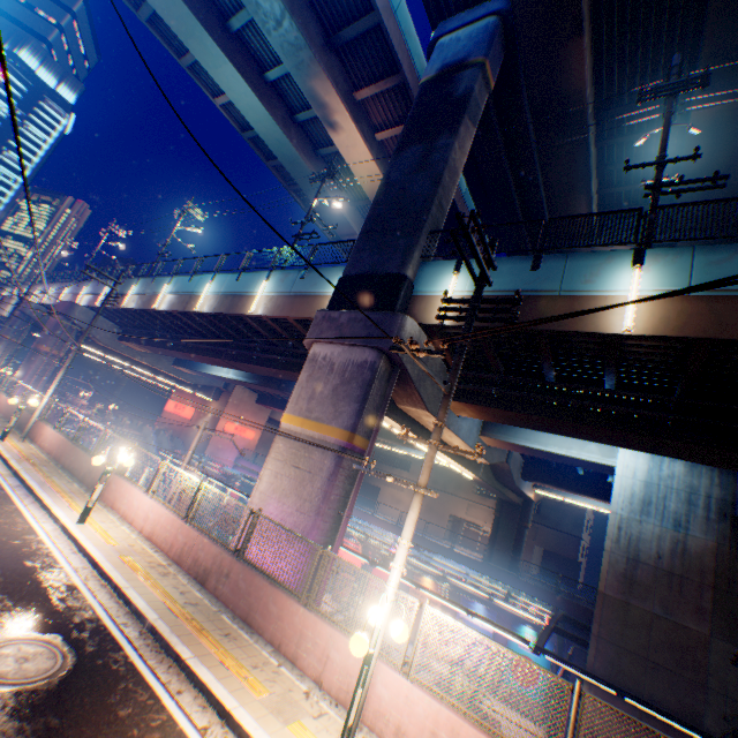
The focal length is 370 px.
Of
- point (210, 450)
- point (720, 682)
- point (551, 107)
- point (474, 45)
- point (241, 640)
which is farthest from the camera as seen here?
point (210, 450)

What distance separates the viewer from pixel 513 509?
117 feet

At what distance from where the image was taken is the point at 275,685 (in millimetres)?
6746

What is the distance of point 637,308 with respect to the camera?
30.3ft

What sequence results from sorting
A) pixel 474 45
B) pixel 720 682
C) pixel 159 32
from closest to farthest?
pixel 720 682
pixel 474 45
pixel 159 32

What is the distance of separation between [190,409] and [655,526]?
4590cm

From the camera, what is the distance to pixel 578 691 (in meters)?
5.42

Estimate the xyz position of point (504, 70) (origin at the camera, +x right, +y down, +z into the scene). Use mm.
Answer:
(6615, -14553, 18016)

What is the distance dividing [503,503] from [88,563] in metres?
34.8

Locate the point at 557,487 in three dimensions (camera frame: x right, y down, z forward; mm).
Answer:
(13556, 8498, 26531)

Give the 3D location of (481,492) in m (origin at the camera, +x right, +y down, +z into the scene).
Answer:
(15.05, 16.60, 49.41)

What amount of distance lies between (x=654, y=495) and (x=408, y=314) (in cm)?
1205

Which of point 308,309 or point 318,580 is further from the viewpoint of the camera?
point 308,309

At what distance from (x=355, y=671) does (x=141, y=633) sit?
166 inches

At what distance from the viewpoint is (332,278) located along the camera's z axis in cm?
1585

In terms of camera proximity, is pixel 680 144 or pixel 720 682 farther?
pixel 680 144

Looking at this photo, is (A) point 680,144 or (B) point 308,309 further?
(A) point 680,144

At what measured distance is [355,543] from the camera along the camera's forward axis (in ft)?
106

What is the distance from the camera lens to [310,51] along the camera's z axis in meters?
19.1

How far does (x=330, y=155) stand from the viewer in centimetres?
2727

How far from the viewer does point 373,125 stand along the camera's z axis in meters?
23.8

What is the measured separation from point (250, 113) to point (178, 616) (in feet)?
90.5

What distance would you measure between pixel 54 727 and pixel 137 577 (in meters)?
4.48
